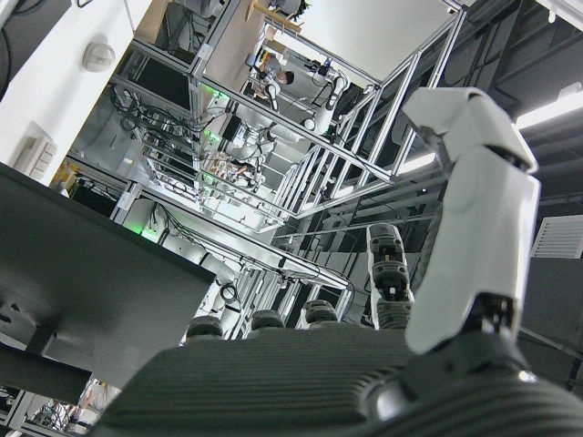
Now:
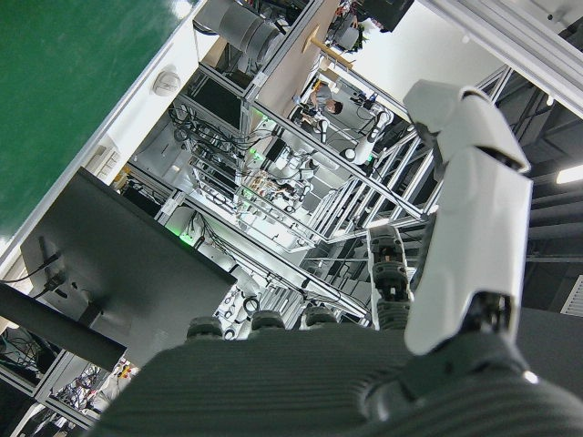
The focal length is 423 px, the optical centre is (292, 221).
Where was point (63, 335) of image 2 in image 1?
[9, 371]
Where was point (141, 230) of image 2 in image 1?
[83, 229]
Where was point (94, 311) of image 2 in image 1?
[45, 335]
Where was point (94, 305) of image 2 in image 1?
[44, 327]
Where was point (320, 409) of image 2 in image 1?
on the gripper
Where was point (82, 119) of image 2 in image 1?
out of view
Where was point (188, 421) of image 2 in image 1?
on the gripper
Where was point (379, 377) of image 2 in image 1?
on the gripper
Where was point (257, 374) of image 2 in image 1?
on the gripper
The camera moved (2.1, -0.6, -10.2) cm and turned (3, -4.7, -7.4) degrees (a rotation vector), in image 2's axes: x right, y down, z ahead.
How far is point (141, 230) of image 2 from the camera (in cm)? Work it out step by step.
Same point in image 1: (83, 229)
Lens distortion: small
Without the rotation = (83, 229) rotated by (-3, 4.7, 7.4) degrees = (124, 227)
Shift in x = 124 - 141 = -17 px
Pixels from centre = 124 - 292 = -168 px
Depth = (focal length * move right - pixels from centre * move ahead) / shift = (423 * 2.1 - (-168) * (-10.2)) / (-17) = (888.3 - 1713.6) / (-17) = -825.3 / (-17) = 48.5 cm
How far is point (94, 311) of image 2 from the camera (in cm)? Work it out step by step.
Same point in image 1: (45, 335)
Lens distortion: small
Without the rotation = (45, 335) rotated by (-3, 4.7, 7.4) degrees = (73, 324)
Shift in x = 73 - 94 = -21 px
Pixels from centre = 73 - 292 = -219 px
Depth = (focal length * move right - pixels from centre * move ahead) / shift = (423 * 2.1 - (-219) * (-10.2)) / (-21) = (888.3 - 2233.8) / (-21) = -1345.5 / (-21) = 64.1 cm
